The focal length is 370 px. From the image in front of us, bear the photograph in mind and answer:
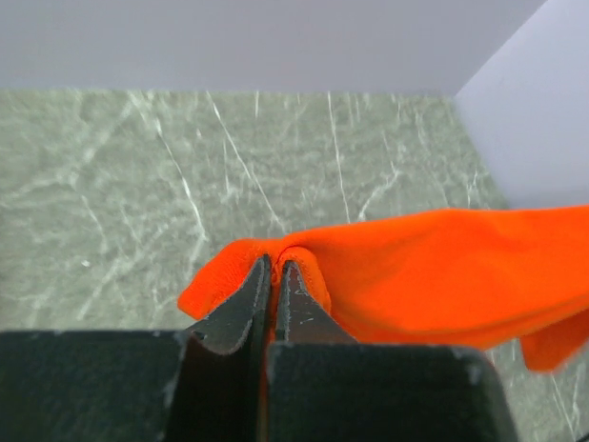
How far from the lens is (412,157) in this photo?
737mm

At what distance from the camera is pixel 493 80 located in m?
0.802

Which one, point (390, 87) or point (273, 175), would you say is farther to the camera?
point (390, 87)

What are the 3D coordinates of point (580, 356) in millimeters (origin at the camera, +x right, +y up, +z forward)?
(515, -244, 660)

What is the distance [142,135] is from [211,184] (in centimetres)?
12.3

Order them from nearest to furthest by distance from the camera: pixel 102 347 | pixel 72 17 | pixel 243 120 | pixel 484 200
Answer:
pixel 102 347, pixel 72 17, pixel 243 120, pixel 484 200

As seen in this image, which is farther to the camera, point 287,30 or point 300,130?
point 300,130

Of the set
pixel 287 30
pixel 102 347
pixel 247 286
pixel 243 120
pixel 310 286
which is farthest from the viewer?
pixel 243 120

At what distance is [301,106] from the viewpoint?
2.264 ft

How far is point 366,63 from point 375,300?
615mm

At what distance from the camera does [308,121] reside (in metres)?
0.679

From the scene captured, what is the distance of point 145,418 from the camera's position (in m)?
0.030

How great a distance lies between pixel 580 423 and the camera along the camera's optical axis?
59.4cm

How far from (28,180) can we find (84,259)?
0.417 ft

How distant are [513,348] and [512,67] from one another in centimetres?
55.7

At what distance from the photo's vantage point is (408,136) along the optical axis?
760 mm

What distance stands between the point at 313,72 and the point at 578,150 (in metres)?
0.507

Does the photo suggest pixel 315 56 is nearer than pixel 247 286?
No

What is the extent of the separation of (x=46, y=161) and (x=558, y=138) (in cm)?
85.7

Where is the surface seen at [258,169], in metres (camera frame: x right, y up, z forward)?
(-0.057, 0.082, 0.593)

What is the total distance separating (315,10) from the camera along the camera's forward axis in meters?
0.561

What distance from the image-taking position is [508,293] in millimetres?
219

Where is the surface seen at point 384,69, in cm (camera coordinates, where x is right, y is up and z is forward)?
(17.7, 29.8, 73.0)
